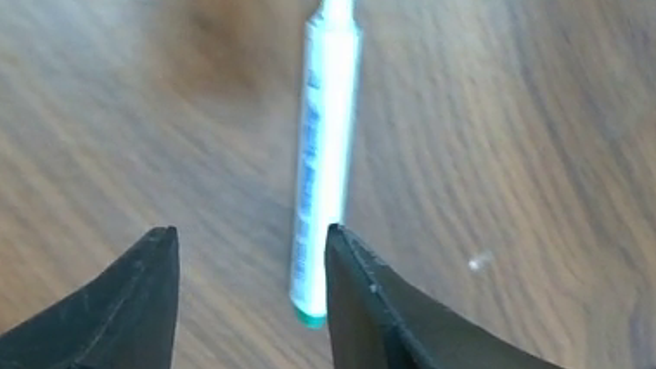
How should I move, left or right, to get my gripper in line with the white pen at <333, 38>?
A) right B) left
A
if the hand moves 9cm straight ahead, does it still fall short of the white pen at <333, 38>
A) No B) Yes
A
